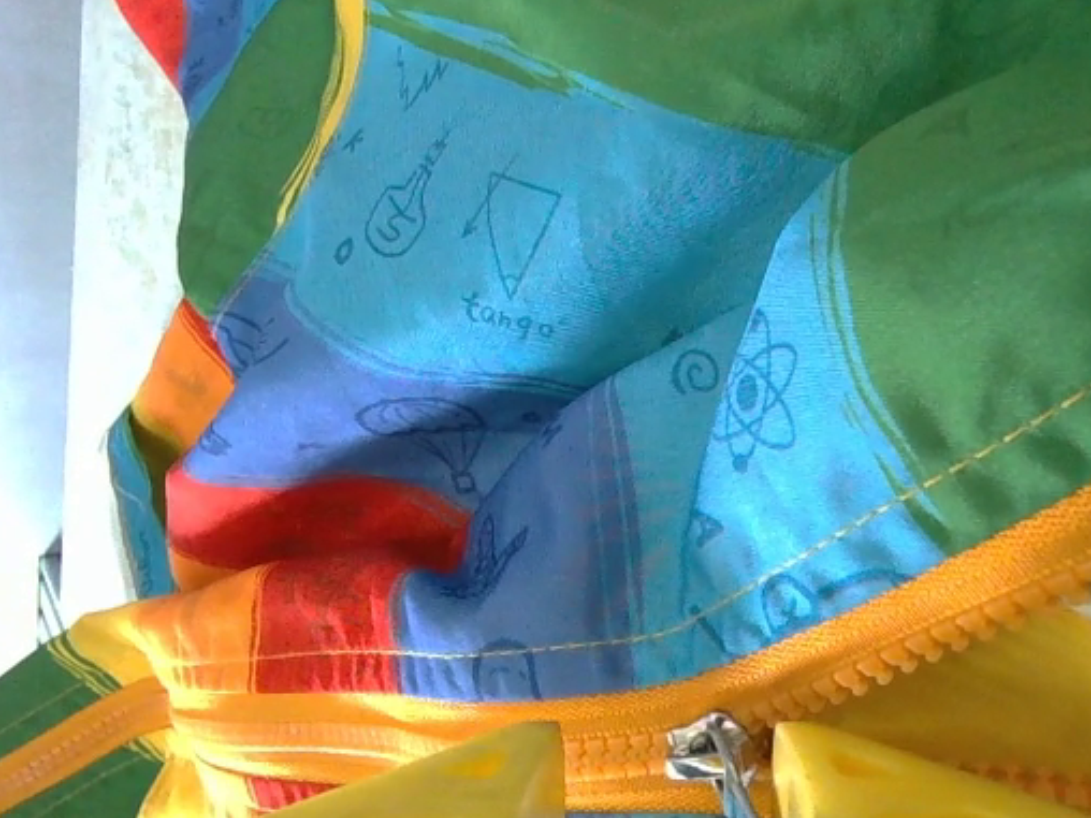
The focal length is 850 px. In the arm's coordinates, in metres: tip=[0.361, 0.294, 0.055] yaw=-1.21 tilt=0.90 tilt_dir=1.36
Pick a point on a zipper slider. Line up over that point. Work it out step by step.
Zipper slider: at (714, 756)
Where the gripper would land: (697, 753)
Error right in the image ≈ 0.002 m
Error up in the image ≈ -0.001 m
Image right, in the arm's axes = (cos(yaw), sin(yaw)) = (cos(-1.21), sin(-1.21)) = (0.353, -0.936)
Image up, in the arm's axes = (-sin(yaw), cos(yaw)) = (0.936, 0.353)
Move = error right × image right + error up × image up = 0.002 × (0.353, -0.936) + (-0.001) × (0.936, 0.353) = (0.000, -0.002) m
Target = tip + move = (0.361, 0.294) + (0.000, -0.002) = (0.361, 0.292) m
Length of the move = √(0.000² + (-0.002)²) = 0.002 m
Lined up already (within 0.02 m)? 0.002 < 0.02, so yes
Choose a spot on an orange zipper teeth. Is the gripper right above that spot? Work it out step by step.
Orange zipper teeth: at (1051, 565)
Where the gripper would land: (697, 753)
Error right in the image ≈ 0.036 m
Error up in the image ≈ 0.025 m
Image right, in the arm's axes = (cos(yaw), sin(yaw)) = (cos(-1.21), sin(-1.21)) = (0.353, -0.936)
Image up, in the arm's axes = (-sin(yaw), cos(yaw)) = (0.936, 0.353)
Move = error right × image right + error up × image up = 0.036 × (0.353, -0.936) + 0.025 × (0.936, 0.353) = (0.036, -0.025) m
Target = tip + move = (0.361, 0.294) + (0.036, -0.025) = (0.397, 0.269) m
Length of the move = √(0.036² + (-0.025)²) = 0.044 m
Lined up (within 0.02 m)? 0.044 ≥ 0.02, so no
